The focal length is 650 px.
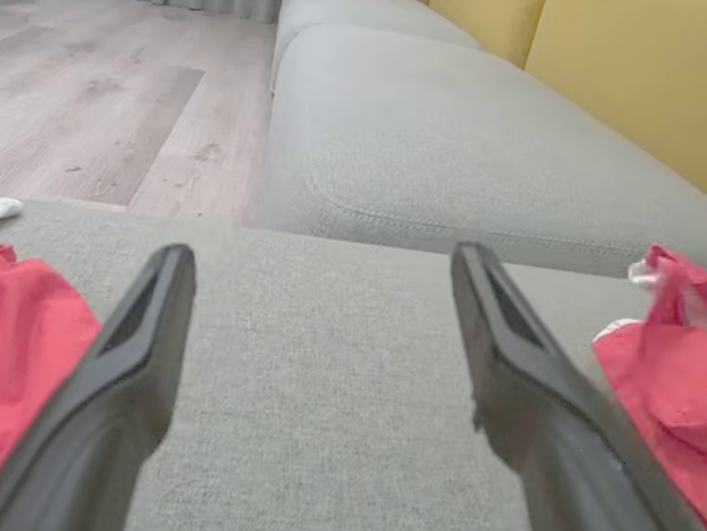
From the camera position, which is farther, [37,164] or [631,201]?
[37,164]

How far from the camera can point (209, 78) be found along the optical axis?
2.242 meters

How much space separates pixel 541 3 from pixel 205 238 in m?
1.481

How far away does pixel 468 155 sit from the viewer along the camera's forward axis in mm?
736

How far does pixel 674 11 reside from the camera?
1.059 m

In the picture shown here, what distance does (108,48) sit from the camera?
2.368m

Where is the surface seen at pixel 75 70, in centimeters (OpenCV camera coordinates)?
(-91.4, -64.1, 203.1)

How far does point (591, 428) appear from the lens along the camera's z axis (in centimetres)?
7.3

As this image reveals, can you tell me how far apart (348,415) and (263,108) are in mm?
1856

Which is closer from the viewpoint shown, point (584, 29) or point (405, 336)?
point (405, 336)

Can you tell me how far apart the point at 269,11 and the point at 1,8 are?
1429mm

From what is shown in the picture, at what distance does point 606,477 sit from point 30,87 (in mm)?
2058

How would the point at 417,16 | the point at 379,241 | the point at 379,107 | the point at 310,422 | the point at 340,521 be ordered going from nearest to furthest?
the point at 340,521
the point at 310,422
the point at 379,241
the point at 379,107
the point at 417,16

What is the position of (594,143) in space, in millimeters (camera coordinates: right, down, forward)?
(334, -171, 900)

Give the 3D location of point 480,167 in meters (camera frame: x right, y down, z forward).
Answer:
(0.141, -0.110, 0.717)

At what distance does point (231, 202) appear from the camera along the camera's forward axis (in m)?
1.375

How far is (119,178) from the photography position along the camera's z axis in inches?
53.78

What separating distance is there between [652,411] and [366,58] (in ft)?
3.202

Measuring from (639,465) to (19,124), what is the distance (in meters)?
1.735

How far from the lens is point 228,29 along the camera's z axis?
123.70 inches

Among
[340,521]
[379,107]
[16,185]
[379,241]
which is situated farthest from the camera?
[16,185]

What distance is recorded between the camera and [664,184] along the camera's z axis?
818 millimetres

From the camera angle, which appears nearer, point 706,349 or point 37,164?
point 706,349
